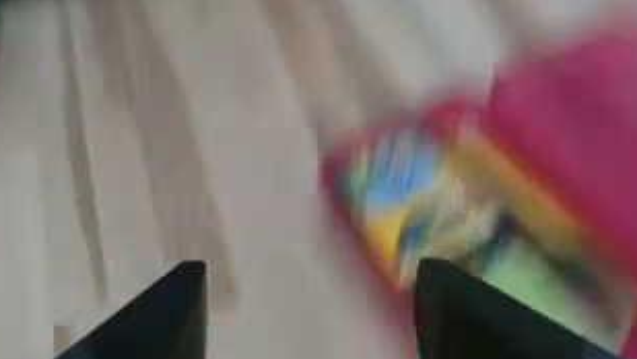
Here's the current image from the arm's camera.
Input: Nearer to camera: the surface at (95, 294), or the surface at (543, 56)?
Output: The surface at (95, 294) and the surface at (543, 56) differ in depth, and the closer of them is the surface at (95, 294).
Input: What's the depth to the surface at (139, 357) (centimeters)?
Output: The distance from the camera to the surface at (139, 357) is 7.0 centimeters.
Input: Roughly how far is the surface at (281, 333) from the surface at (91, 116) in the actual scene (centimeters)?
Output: Measured in 3D, the distance from the surface at (281, 333) to the surface at (91, 116) is 24.5 centimeters.
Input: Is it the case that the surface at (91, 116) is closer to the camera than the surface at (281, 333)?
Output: nope
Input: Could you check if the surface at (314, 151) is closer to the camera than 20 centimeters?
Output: nope
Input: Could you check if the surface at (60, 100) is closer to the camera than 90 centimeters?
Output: yep
